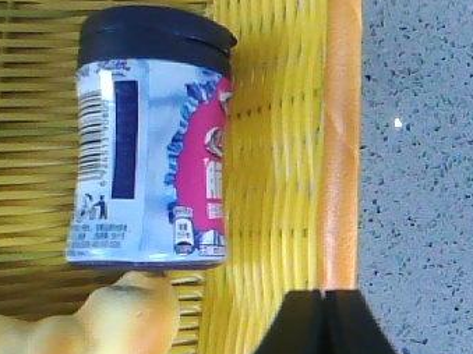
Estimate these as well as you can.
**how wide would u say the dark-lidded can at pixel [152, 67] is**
~1.7 inches.

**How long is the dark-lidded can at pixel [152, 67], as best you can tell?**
~3.1 inches.

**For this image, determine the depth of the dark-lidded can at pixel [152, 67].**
~8.1 inches.

